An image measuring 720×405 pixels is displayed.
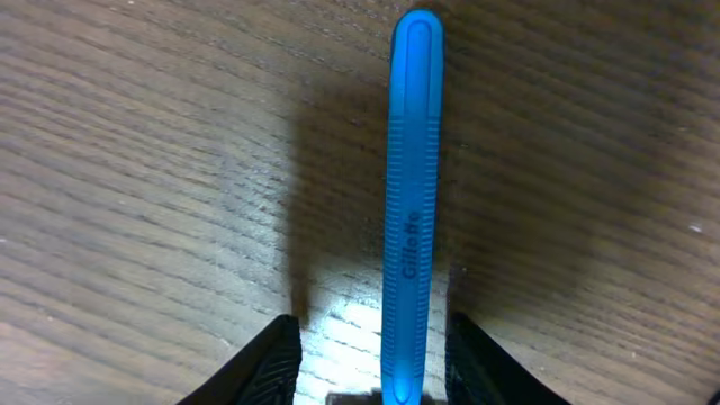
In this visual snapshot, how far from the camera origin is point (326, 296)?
0.319 feet

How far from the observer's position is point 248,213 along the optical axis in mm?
92

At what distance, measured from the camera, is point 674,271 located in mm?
88

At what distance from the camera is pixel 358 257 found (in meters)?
0.09

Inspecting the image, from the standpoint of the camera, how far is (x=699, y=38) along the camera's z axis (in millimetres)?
73

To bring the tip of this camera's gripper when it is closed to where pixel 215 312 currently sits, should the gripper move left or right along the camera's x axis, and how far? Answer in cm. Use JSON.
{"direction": "left", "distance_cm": 4.0}

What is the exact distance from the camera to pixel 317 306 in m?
0.10

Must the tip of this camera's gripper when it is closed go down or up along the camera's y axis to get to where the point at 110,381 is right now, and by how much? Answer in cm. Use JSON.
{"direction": "down", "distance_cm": 2.2}

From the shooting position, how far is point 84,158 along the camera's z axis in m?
0.09

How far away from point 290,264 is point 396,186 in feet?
0.12

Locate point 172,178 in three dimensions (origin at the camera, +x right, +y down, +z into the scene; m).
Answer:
(-0.047, -0.006, 0.090)

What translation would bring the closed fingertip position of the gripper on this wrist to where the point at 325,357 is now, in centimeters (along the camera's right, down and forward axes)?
(-1.0, 1.0, 0.8)

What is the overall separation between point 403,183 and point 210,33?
54 mm

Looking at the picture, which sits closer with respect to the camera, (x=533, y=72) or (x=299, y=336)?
(x=533, y=72)

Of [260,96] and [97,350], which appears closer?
[260,96]

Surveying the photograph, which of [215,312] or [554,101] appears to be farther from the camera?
[215,312]

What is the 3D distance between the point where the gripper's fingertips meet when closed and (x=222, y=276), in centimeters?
3.9

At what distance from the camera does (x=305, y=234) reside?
92 mm

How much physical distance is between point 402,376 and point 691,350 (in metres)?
0.08

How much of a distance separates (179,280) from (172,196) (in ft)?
0.08

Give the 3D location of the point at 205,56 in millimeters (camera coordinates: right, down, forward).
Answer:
(-35, -33, 81)

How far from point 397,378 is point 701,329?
79 mm

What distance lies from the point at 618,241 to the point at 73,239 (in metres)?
0.14

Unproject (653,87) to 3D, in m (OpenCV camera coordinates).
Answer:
(0.061, -0.025, 0.076)

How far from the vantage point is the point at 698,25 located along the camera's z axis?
0.237ft
